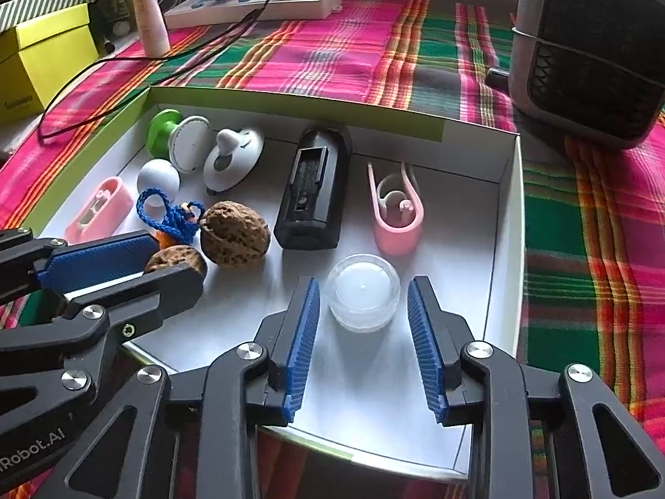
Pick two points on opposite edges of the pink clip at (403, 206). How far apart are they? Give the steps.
Real span ≈ 2.1 cm
Opposite edges: (373, 210), (422, 205)
Span in pixels = √((422 − 373)² + (210 − 205)²) = 49 px
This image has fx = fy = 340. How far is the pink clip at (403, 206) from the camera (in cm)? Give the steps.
Depth = focal length × real span ÷ span in pixels = 340 × 2.1 ÷ 49 = 14.6 cm
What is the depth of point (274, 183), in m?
0.179
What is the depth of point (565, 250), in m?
0.147
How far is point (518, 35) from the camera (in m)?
0.183
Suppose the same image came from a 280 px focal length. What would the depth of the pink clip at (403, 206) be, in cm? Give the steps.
Depth = focal length × real span ÷ span in pixels = 280 × 2.1 ÷ 49 = 12.0 cm
